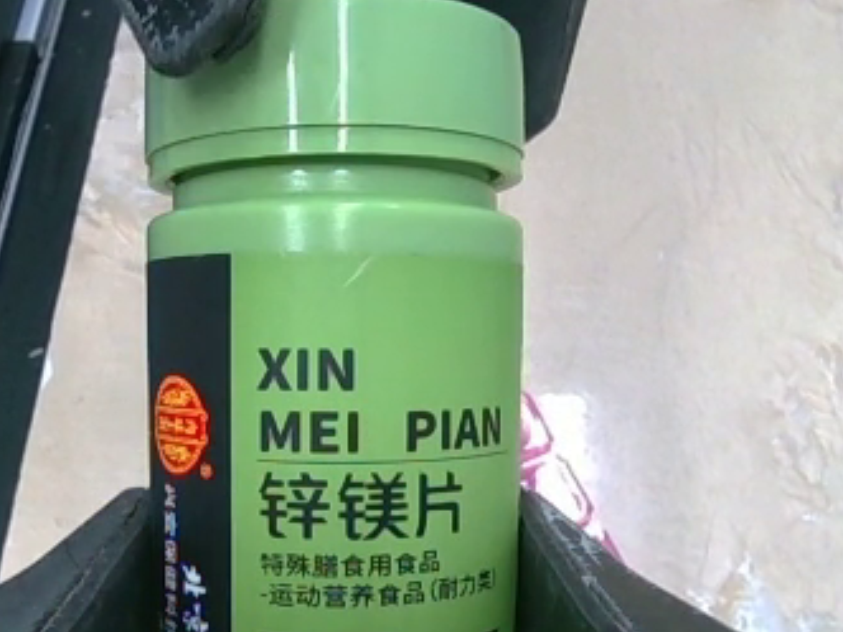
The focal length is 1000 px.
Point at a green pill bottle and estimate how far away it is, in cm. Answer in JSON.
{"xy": [336, 270], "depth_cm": 10.9}
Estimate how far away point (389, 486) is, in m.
0.11
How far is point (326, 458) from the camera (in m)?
0.11
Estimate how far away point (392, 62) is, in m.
0.11
